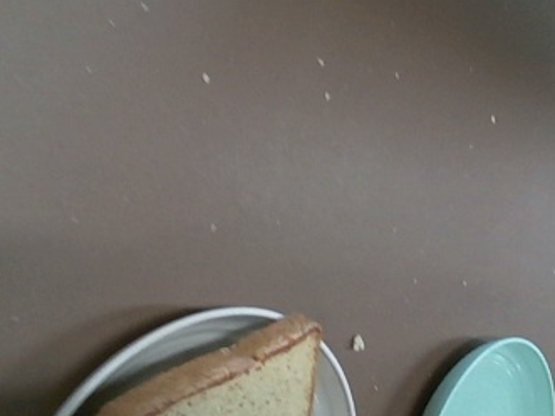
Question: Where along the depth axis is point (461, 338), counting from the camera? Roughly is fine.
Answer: Approximately 48cm.

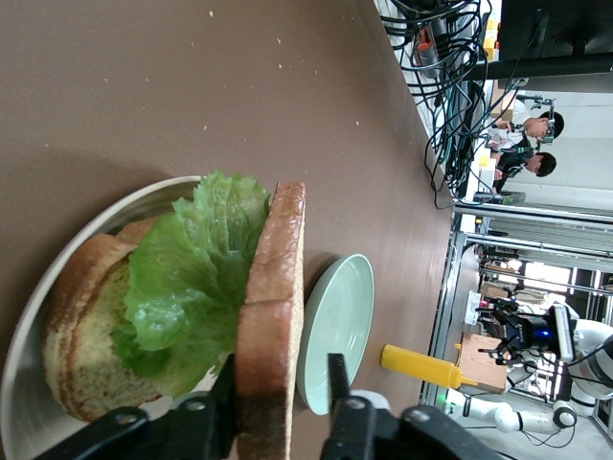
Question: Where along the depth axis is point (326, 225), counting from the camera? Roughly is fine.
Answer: Approximately 44cm.

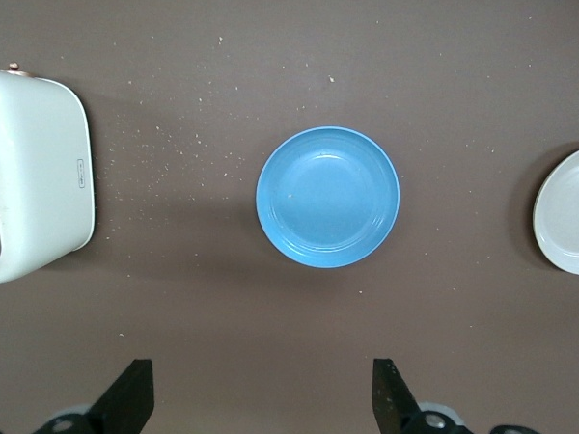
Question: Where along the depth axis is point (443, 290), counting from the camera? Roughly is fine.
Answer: Approximately 58cm.

